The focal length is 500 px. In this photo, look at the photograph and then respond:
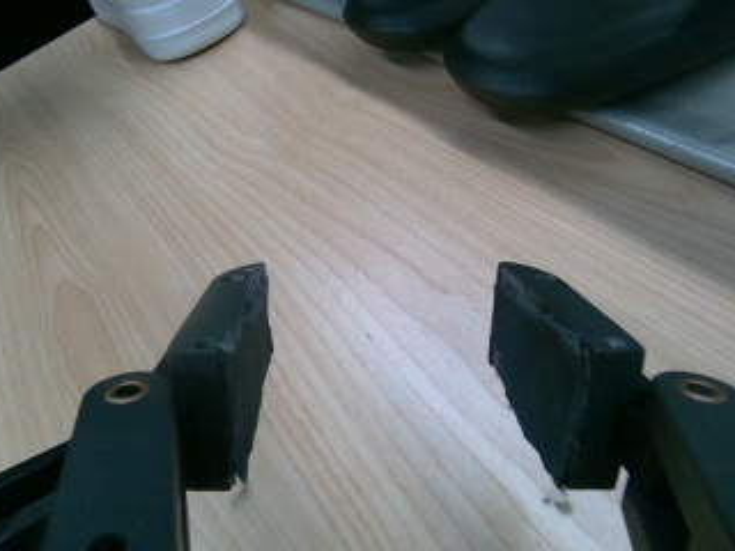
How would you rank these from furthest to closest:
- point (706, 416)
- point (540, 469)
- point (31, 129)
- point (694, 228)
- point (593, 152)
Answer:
point (31, 129), point (593, 152), point (694, 228), point (540, 469), point (706, 416)

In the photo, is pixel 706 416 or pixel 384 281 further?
pixel 384 281

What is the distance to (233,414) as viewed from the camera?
7.2 centimetres

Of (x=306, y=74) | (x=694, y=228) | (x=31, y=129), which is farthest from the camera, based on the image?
(x=31, y=129)

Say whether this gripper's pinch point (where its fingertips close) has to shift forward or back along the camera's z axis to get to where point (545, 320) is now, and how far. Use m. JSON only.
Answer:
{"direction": "back", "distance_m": 0.032}

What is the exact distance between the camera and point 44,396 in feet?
0.68

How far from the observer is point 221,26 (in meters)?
0.35

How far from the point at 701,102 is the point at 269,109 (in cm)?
21.7

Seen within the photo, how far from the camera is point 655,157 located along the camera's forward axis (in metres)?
0.21

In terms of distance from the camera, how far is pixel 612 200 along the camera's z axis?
203mm

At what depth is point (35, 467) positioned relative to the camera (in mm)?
63

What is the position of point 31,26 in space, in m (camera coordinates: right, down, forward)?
(-0.332, -0.246, 0.470)

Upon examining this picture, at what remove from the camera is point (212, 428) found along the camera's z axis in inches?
2.82

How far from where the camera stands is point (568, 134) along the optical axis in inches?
9.04

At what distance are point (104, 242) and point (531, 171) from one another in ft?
0.71

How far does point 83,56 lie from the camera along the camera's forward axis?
411mm

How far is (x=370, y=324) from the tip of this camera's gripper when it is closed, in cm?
8.1

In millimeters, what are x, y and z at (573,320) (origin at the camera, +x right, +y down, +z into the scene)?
(31, 7, 78)

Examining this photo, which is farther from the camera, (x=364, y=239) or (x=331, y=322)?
(x=364, y=239)

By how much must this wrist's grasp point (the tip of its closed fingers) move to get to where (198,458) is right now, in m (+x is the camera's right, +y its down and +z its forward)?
(-0.028, 0.021, -0.040)

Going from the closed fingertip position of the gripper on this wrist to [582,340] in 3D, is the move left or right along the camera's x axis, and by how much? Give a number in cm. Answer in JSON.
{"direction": "right", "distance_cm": 2.8}

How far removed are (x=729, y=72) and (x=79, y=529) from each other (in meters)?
0.28

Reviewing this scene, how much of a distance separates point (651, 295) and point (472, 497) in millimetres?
93

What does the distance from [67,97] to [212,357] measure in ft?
1.30

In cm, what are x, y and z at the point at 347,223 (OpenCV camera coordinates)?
(-0.9, -2.4, 22.7)

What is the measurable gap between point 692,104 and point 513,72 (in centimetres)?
7.9

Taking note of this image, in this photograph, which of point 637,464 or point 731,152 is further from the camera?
point 731,152
